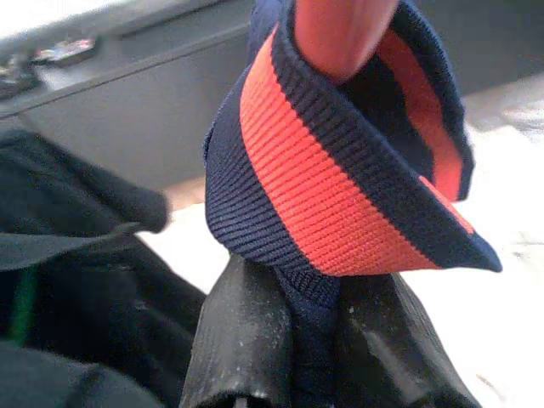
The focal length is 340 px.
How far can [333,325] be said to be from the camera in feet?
0.208

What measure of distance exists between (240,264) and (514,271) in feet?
2.915

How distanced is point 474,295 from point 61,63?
1030 millimetres

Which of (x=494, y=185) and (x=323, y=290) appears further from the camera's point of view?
(x=494, y=185)

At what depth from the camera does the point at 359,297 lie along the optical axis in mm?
62

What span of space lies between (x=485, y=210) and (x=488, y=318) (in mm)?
281

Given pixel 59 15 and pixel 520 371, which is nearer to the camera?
pixel 520 371

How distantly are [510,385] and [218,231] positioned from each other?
0.797 meters

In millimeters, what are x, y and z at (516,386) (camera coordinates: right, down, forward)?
(450, 334, 631)

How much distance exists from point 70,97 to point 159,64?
202 millimetres

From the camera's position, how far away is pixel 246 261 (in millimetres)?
65

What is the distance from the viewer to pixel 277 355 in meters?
0.053

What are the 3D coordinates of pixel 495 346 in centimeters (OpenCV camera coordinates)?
(44.3, 28.0, 67.6)

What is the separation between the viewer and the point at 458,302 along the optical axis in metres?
0.743

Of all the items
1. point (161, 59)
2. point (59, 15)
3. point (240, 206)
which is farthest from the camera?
point (59, 15)

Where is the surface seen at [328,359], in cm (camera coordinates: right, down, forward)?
(1.0, 2.9, 6.4)

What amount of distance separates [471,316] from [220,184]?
2.688 ft

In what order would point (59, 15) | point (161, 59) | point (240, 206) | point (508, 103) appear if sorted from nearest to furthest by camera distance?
point (240, 206) < point (161, 59) < point (59, 15) < point (508, 103)

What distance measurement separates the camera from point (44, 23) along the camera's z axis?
85.6 centimetres

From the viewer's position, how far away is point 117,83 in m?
0.673

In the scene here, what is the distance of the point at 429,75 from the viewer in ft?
0.253

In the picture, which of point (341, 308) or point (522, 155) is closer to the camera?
point (341, 308)

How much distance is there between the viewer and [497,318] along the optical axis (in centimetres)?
70.7
